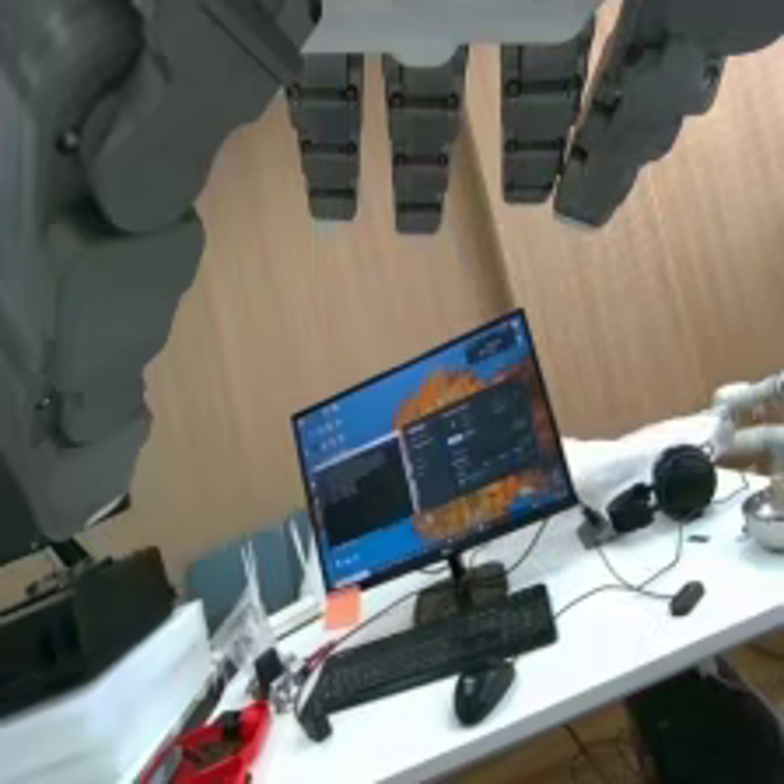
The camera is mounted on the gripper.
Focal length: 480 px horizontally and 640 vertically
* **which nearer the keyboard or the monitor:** The keyboard.
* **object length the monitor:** 0.540 meters.
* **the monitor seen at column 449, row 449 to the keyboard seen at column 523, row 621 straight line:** 0.311 meters.
